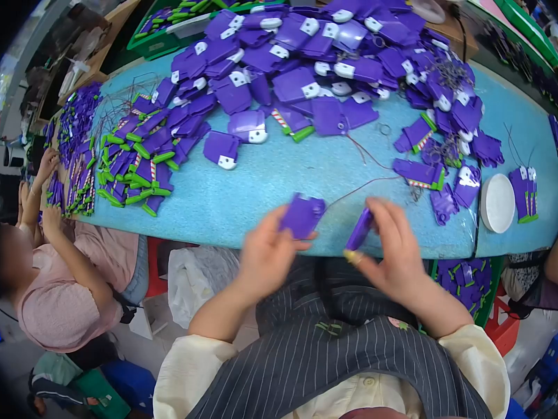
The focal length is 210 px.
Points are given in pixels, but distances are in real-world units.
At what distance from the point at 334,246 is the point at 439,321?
0.207 m

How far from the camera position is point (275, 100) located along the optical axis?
11.94 inches

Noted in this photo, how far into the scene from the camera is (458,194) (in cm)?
26.2

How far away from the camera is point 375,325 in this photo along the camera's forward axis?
21.7cm

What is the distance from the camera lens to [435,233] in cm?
27.9

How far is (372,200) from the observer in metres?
0.235

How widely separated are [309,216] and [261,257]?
0.084 meters

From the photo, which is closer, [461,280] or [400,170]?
[400,170]

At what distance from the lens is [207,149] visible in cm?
31.9

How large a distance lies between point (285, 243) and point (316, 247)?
69mm

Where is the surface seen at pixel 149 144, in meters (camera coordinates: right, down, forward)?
(-0.212, -0.106, 0.292)

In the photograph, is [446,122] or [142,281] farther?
[142,281]

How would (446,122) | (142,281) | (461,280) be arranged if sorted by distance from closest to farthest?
(446,122) → (461,280) → (142,281)

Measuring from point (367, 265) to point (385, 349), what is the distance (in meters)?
0.110

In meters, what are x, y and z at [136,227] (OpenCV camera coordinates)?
(-0.302, 0.035, 0.377)

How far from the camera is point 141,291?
61.7 cm

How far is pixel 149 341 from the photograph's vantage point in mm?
1023

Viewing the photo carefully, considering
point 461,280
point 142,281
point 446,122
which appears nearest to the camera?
point 446,122

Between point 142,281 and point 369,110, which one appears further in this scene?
point 142,281

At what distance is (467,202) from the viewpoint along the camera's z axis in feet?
0.849

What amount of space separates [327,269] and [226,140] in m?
0.292

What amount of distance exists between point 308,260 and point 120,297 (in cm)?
64.5

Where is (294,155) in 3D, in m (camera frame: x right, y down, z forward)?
(0.023, -0.081, 0.313)
